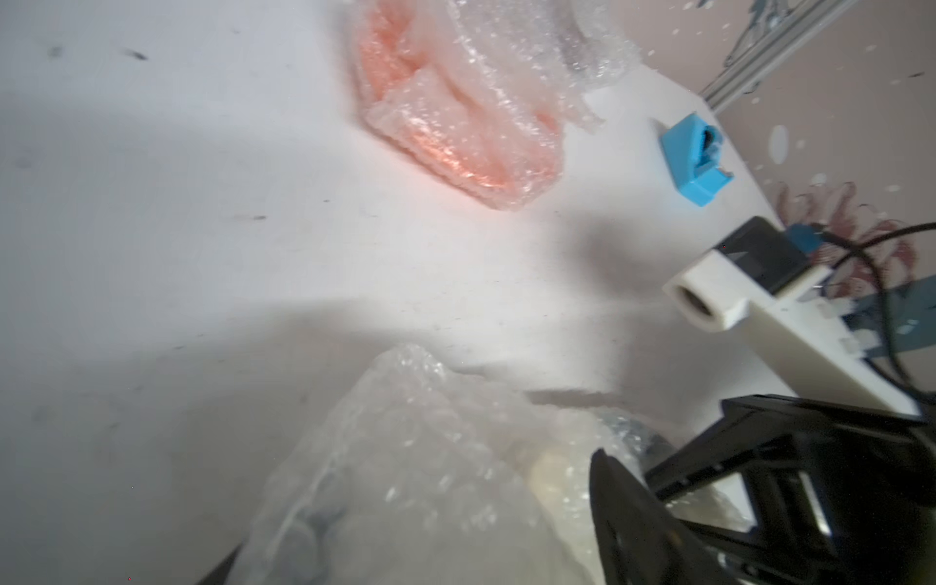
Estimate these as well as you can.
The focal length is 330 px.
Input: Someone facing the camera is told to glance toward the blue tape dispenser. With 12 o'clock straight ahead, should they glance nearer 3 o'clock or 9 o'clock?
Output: 9 o'clock.
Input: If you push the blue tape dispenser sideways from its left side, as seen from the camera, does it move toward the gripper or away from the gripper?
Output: Away from the gripper.
